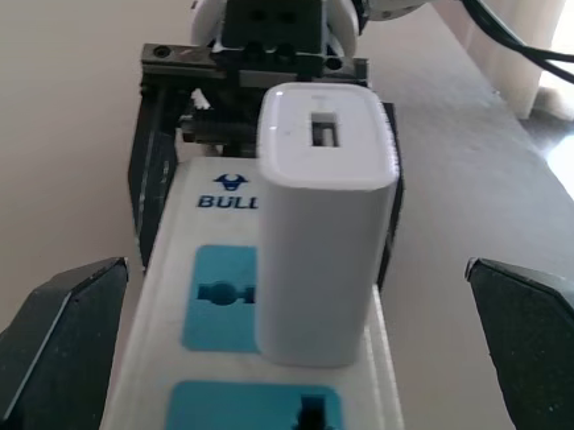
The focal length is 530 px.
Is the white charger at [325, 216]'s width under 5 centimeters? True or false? true
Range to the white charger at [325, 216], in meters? That's 0.08 meters.
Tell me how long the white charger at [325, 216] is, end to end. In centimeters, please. Probably 6 centimeters.
